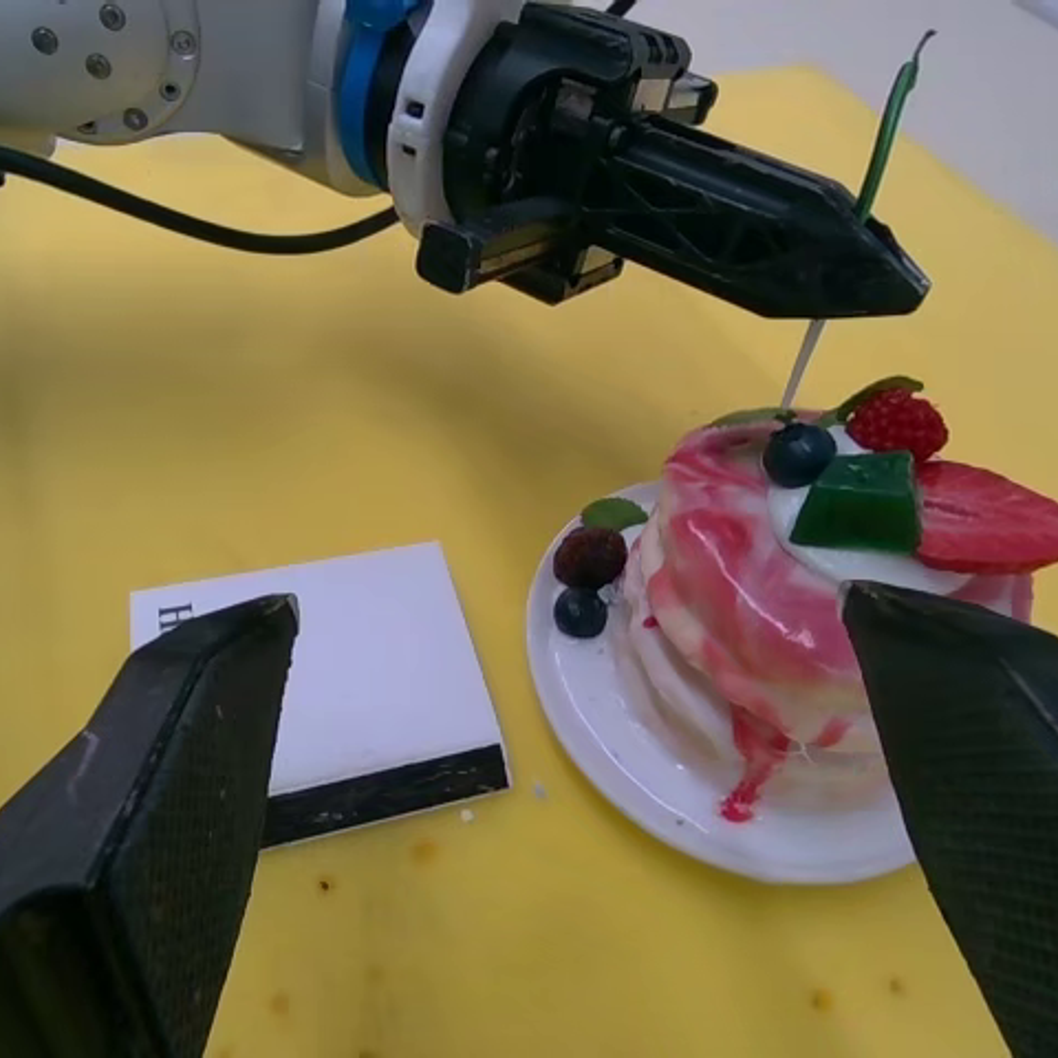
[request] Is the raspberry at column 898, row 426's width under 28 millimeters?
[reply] Yes
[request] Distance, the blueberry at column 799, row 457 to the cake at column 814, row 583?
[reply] 26 millimeters
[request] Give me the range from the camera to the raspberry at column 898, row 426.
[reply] 173 millimeters
